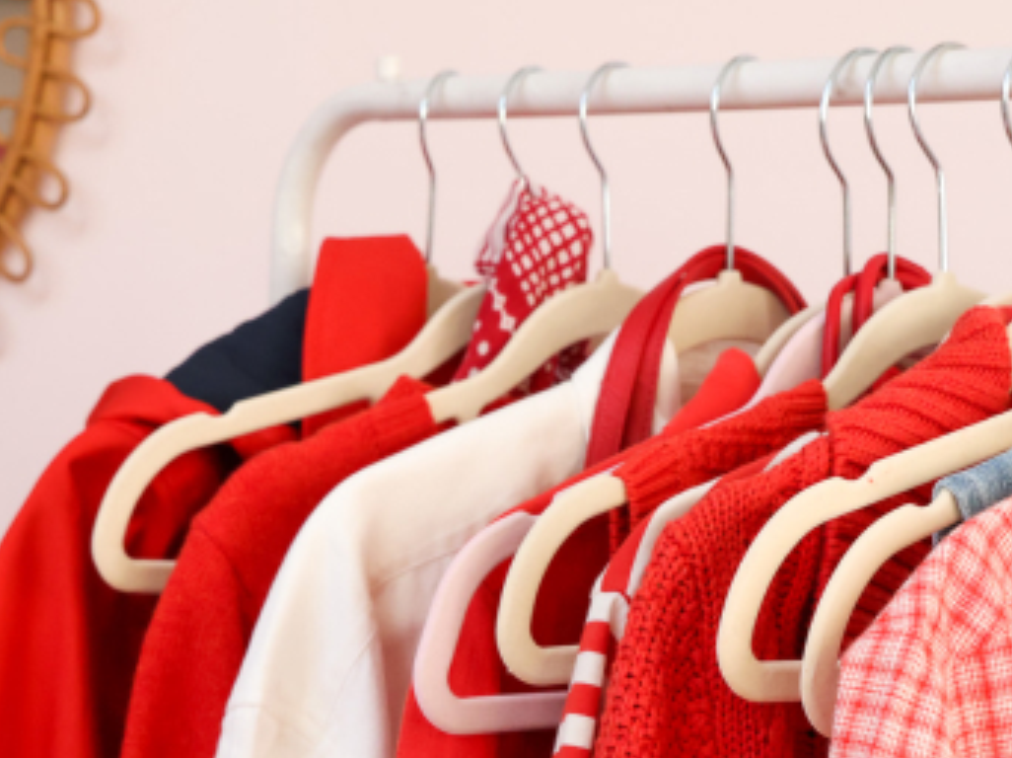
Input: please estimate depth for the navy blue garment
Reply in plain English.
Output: That's 1.32 m.
